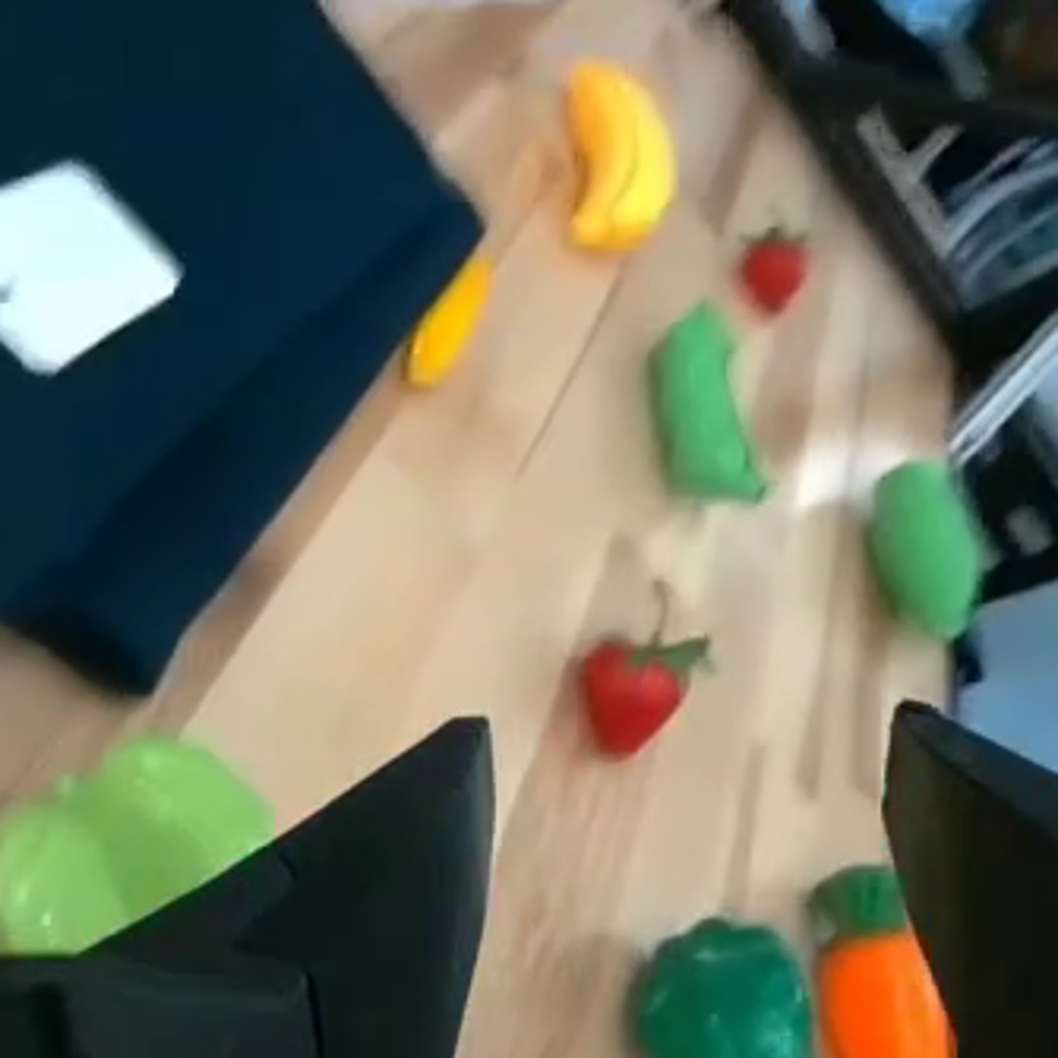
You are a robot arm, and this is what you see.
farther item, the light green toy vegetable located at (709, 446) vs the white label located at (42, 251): the light green toy vegetable
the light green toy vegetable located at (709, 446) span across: 0.03 metres
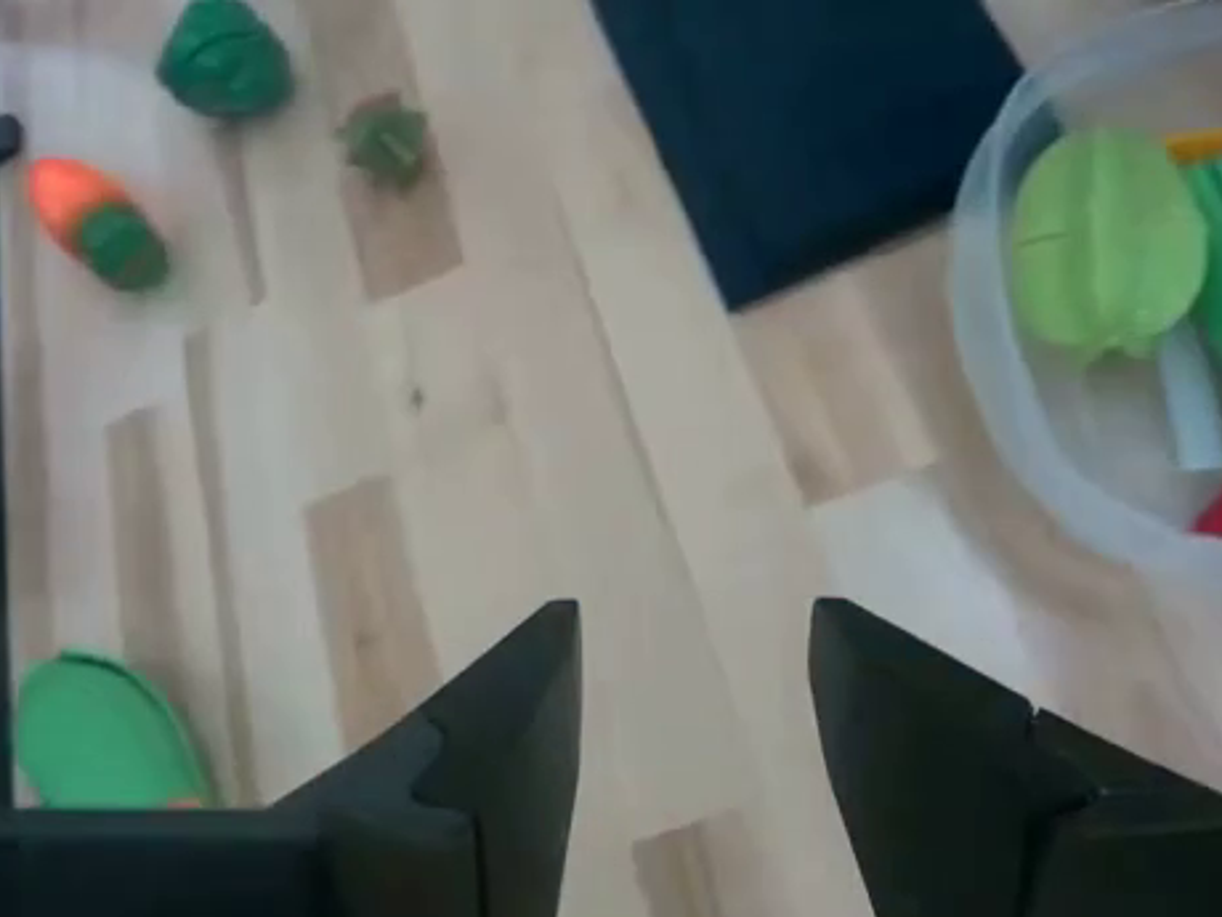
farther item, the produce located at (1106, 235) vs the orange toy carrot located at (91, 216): the orange toy carrot
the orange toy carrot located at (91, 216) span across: 0.04 metres
